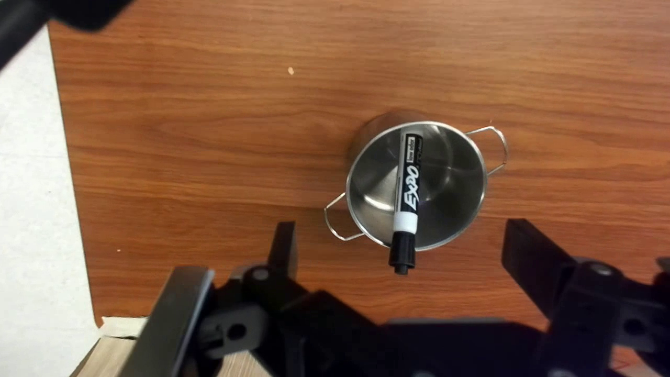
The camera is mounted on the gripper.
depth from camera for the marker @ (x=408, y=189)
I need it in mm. 281 mm
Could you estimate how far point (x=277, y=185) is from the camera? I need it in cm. 34.1 cm
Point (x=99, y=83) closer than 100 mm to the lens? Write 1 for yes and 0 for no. 0
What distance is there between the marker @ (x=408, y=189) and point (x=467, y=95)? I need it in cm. 9.9 cm
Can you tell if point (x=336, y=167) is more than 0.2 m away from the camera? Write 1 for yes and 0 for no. 1
